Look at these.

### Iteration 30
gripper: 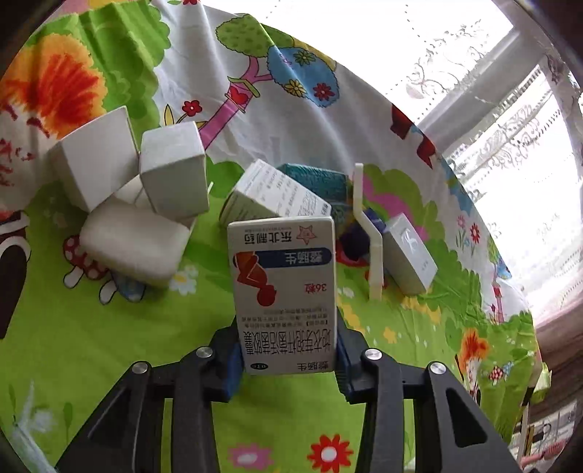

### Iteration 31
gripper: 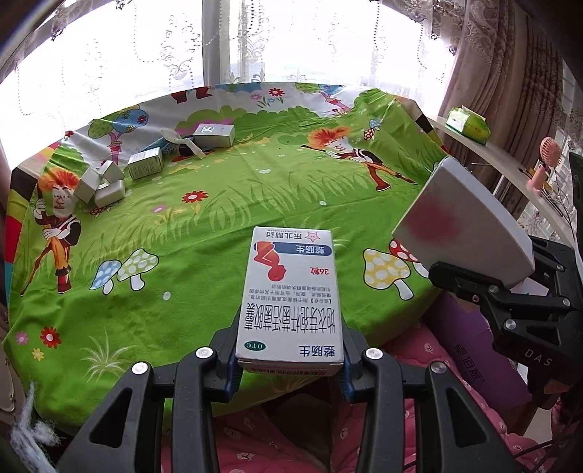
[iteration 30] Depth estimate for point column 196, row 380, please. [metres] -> 0.062m
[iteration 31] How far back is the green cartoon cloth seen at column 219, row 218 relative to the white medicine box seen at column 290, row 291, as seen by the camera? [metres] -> 0.189m
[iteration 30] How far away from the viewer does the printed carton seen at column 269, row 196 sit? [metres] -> 0.142m
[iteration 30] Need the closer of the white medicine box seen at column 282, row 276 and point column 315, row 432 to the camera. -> the white medicine box seen at column 282, row 276
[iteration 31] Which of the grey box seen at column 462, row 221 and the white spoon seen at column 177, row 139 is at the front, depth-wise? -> the grey box
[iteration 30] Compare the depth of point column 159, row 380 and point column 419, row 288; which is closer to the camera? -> point column 159, row 380
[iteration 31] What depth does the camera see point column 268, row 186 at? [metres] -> 0.333m
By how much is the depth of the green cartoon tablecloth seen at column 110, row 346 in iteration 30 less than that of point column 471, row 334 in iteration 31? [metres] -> 0.121m
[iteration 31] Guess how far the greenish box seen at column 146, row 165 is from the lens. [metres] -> 0.353m
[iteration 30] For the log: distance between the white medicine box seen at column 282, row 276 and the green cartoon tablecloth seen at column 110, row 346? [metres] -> 0.099m
